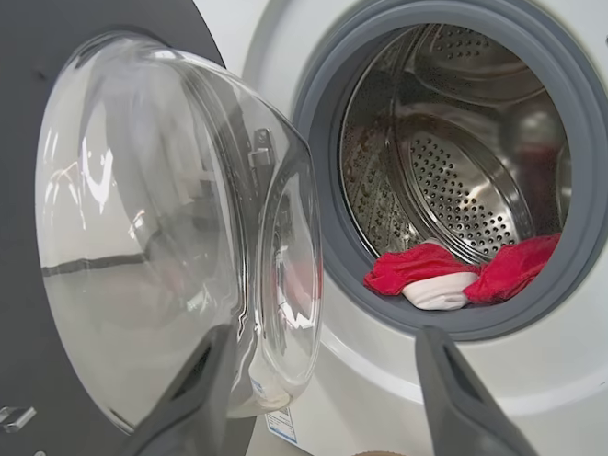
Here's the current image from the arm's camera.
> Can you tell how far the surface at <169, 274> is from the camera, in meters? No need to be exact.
It's roughly 0.26 meters from the lens.
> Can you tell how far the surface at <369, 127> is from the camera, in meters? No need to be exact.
It's roughly 0.68 meters from the lens.
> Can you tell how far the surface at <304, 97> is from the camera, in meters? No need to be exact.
It's roughly 0.50 meters from the lens.
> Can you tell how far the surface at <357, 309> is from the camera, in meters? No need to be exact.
It's roughly 0.55 meters from the lens.
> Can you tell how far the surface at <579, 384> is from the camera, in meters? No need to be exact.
It's roughly 0.39 meters from the lens.
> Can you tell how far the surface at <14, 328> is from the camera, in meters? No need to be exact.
It's roughly 0.19 meters from the lens.
